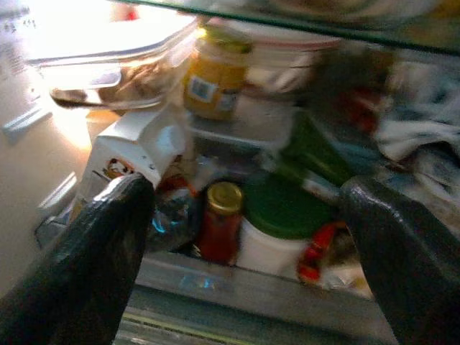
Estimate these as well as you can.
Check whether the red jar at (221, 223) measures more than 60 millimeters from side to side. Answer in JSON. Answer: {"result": false}
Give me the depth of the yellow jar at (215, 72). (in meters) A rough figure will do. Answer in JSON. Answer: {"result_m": 0.30}
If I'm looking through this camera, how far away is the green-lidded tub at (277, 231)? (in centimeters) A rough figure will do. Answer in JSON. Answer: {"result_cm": 30}
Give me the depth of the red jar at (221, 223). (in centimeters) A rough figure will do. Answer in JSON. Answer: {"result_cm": 30}
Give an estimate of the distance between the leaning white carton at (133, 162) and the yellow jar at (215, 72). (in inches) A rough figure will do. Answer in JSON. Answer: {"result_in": 5}
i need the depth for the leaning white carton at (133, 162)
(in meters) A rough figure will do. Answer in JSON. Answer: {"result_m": 0.26}
